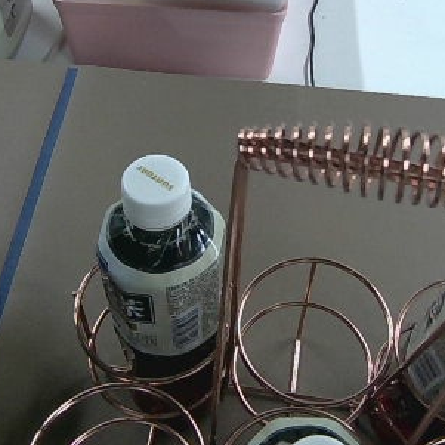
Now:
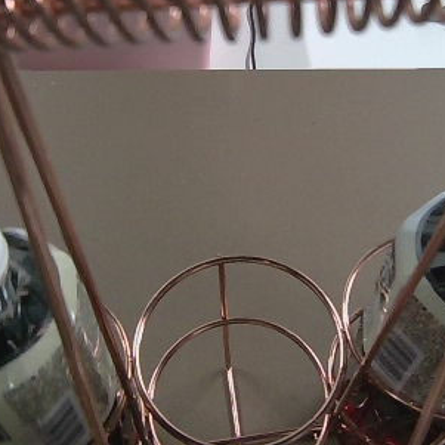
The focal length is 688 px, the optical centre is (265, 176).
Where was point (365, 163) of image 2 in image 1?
hidden
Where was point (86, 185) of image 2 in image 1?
hidden
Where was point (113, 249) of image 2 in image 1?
hidden
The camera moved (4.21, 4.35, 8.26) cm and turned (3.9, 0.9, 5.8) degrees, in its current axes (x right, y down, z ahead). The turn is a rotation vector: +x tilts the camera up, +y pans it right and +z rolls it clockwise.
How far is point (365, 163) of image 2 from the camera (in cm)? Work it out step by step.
Match in image 1: hidden, so can't triangulate
Depth ≈ 49.8 cm
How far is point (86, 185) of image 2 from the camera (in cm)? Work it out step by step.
Match in image 1: hidden, so can't triangulate
Depth ≈ 47.7 cm
